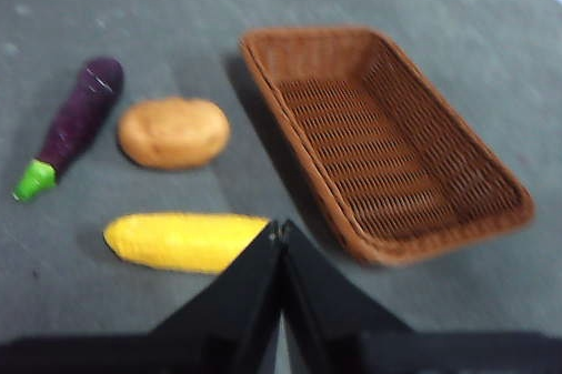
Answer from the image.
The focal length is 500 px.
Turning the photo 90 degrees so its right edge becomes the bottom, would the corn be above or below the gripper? above
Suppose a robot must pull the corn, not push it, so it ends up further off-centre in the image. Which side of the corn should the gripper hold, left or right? left
